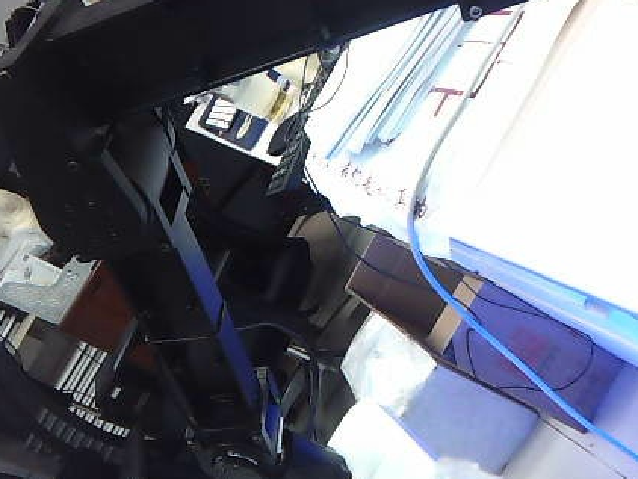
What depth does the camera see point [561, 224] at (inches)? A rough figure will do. 21 in.
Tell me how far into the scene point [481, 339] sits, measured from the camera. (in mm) 1278 mm.
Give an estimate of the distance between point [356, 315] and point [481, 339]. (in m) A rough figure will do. 0.67 m.
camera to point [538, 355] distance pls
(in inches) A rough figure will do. 51 in.
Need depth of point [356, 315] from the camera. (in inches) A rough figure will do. 76 in.
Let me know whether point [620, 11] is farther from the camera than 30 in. No.
